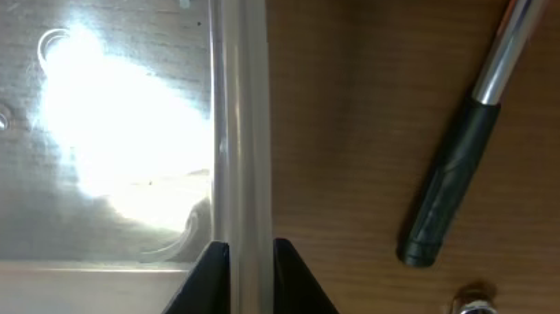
- gripper advance needed to reach the container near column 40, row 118: 8.1 cm
- remaining stroke from fingertips to the screwdriver near column 463, row 143: 7.4 cm
- lateral move to align with the screwdriver near column 463, row 143: Right by 8.2 cm
- lateral correction for the container: Left by 7.7 cm
